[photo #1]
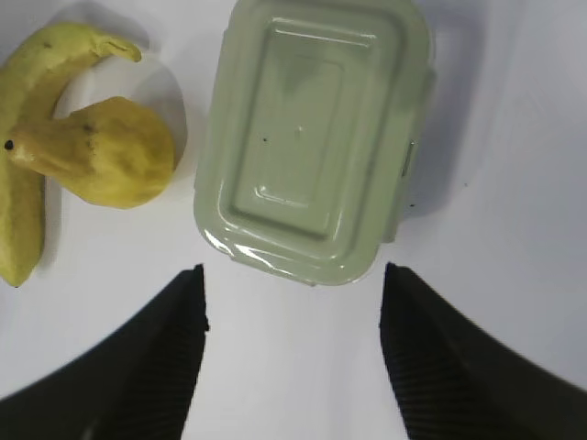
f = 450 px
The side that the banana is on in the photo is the left.
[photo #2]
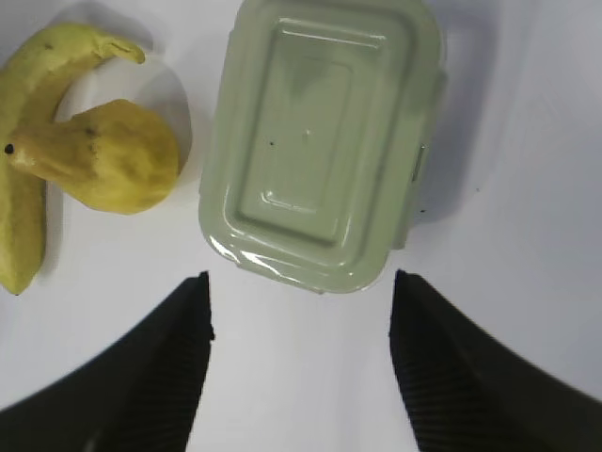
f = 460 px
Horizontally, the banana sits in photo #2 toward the left.
